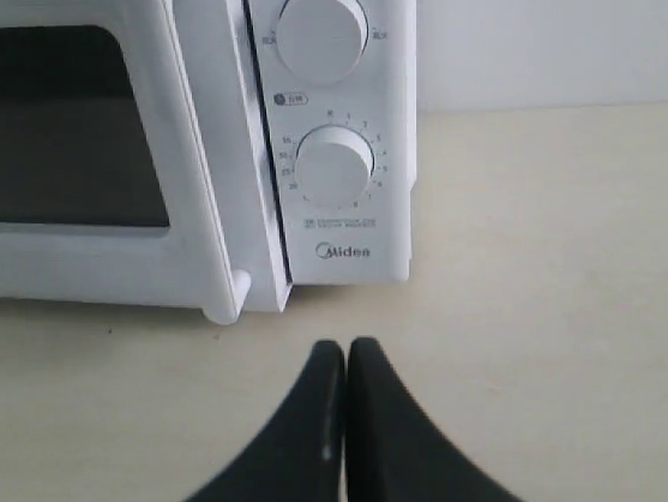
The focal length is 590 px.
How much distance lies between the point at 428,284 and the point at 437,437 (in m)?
0.355

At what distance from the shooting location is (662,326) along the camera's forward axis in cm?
37.6

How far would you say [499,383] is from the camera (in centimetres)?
35.0

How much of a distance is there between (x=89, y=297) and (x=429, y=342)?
233 millimetres

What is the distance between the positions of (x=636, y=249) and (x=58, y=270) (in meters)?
0.415

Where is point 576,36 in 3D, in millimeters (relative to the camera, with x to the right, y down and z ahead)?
(260, -230, 624)

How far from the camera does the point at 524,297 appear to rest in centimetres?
41.0

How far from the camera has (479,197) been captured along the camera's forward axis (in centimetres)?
52.5

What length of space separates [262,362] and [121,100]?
0.590 feet

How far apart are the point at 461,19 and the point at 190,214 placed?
0.448m

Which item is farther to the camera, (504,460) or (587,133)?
(587,133)

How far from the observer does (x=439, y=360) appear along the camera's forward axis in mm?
369

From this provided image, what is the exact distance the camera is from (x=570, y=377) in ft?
1.146

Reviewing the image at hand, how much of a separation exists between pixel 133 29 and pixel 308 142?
0.115 metres

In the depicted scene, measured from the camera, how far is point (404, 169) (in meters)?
0.353

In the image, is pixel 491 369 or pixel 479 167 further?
pixel 479 167

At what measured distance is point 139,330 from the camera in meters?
0.420

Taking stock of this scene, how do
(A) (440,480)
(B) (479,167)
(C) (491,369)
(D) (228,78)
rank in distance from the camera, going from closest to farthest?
(A) (440,480), (D) (228,78), (C) (491,369), (B) (479,167)

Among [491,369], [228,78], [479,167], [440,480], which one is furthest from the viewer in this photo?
[479,167]

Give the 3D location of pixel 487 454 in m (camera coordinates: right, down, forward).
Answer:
(0.080, 0.106, 0.314)

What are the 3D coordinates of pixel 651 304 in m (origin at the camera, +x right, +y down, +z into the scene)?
(0.211, 0.035, 0.392)

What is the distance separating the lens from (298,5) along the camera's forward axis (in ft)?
0.949

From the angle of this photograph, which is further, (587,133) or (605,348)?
(587,133)
